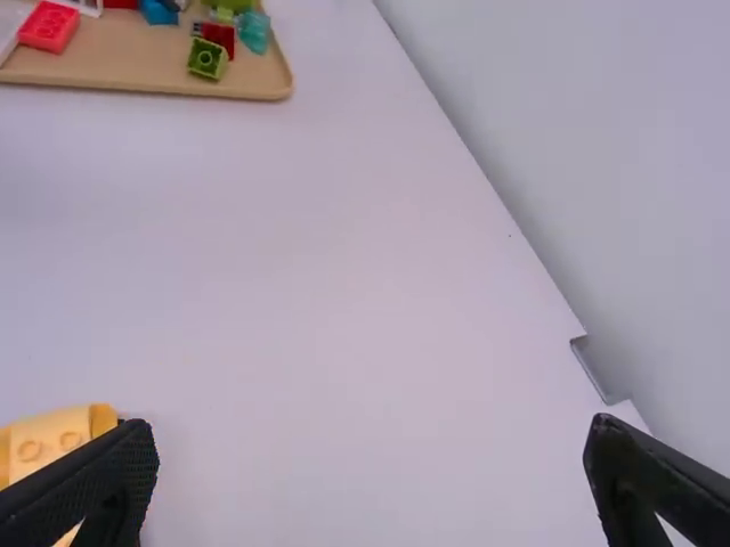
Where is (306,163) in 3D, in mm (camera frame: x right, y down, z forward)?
(-59, -113, 438)

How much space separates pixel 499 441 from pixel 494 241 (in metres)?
0.210

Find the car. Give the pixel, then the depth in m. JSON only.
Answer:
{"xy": [51, 442], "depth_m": 0.209}

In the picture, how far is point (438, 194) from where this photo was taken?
0.478m

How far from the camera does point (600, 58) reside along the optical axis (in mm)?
412

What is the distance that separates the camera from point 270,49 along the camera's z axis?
0.525 meters

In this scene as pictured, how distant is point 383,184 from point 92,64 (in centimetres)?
29.9

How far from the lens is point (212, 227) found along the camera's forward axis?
36.0 centimetres

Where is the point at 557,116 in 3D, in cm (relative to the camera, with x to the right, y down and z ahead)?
(19.8, -16.8, 46.1)

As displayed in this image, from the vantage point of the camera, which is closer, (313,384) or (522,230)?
(313,384)

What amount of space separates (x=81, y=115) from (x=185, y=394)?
273 mm

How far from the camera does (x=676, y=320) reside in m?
0.377

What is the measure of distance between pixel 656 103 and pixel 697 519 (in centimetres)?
41.1

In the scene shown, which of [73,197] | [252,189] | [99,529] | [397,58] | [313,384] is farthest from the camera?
[397,58]

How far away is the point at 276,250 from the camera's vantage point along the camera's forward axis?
14.43 inches

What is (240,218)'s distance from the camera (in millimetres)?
374

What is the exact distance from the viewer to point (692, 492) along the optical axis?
0.064 metres

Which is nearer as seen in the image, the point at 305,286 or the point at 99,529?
the point at 99,529
